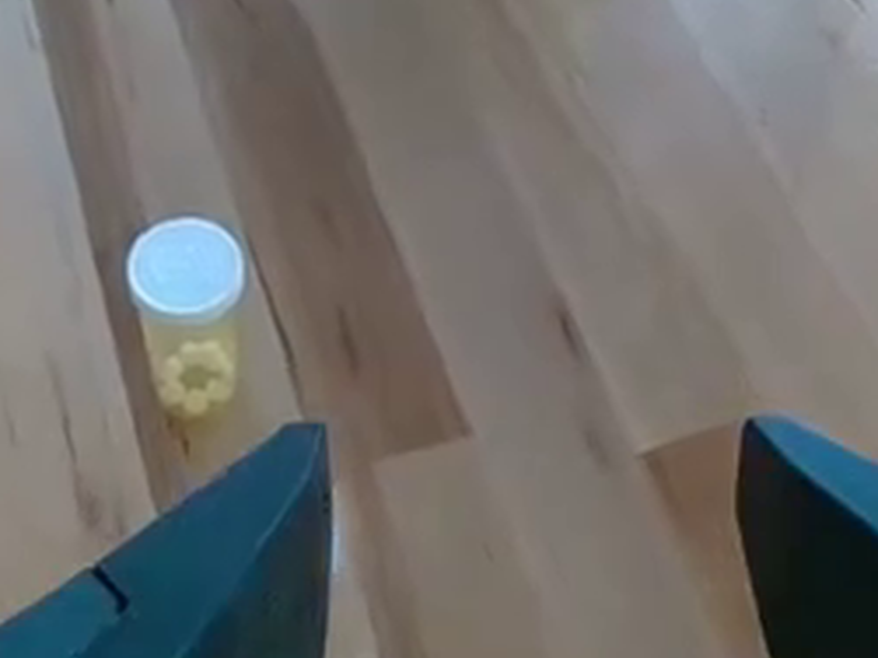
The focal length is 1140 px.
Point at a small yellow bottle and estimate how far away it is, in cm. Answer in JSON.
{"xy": [187, 257], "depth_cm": 26.6}
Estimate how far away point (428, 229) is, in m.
0.354
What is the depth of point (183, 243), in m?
0.267
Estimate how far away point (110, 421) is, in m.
0.305
